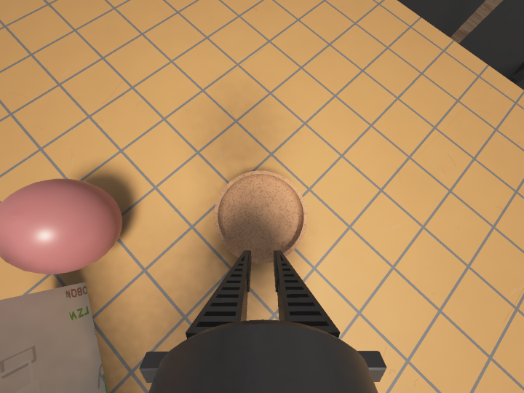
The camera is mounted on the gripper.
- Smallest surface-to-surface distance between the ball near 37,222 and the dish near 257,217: 7.1 centimeters
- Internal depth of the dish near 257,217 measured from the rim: 0.9 centimeters
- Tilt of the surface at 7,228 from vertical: 80 deg
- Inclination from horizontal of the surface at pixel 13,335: 90 deg
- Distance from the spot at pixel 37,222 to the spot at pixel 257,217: 14.4 centimeters
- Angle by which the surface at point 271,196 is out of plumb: 90 deg
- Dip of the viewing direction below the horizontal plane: 75 deg
